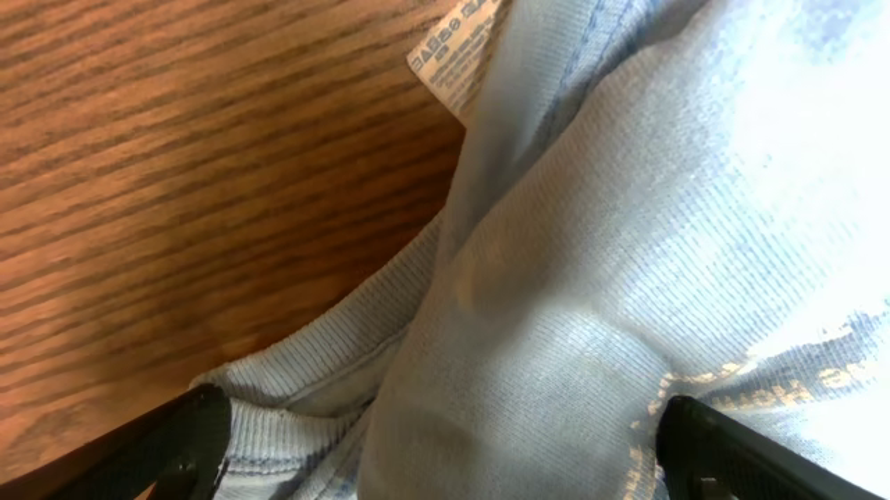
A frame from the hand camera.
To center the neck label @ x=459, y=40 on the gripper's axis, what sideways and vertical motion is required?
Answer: Adjust 0.1in to the right and 2.8in up.
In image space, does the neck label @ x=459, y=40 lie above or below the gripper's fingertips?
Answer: The neck label @ x=459, y=40 appears above the gripper's fingertips in the picture.
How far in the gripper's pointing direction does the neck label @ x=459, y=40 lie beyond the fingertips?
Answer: 0.9in in the pointing direction.
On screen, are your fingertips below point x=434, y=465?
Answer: No.
